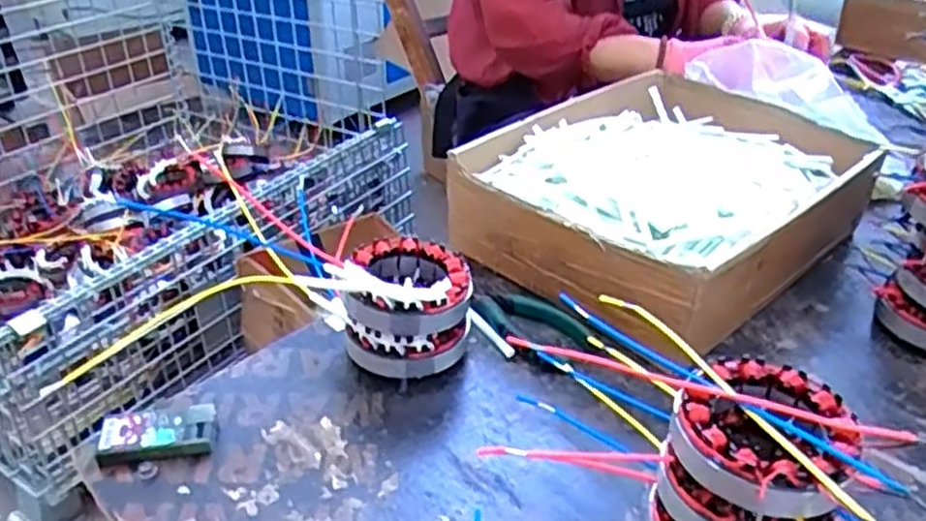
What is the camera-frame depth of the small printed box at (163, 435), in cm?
48.2
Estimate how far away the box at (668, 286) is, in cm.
66.5
